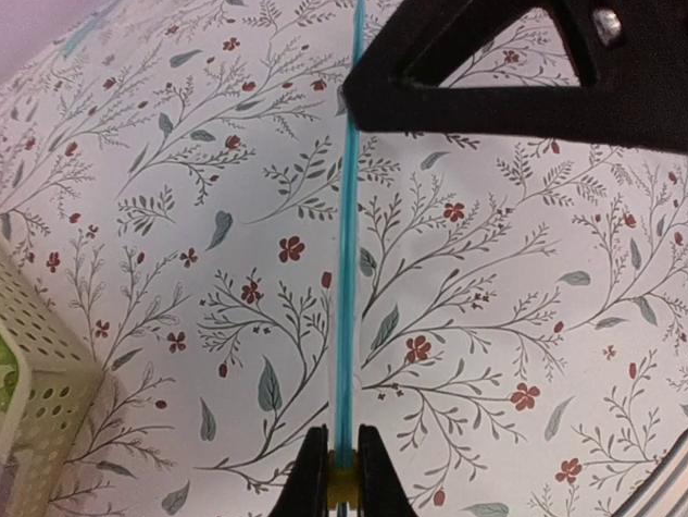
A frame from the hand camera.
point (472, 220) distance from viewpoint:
8.8 inches
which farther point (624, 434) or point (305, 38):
point (305, 38)
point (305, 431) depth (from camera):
7.7 inches
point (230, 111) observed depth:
10.1 inches
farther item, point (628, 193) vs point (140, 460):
point (628, 193)
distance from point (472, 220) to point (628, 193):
5.5 inches
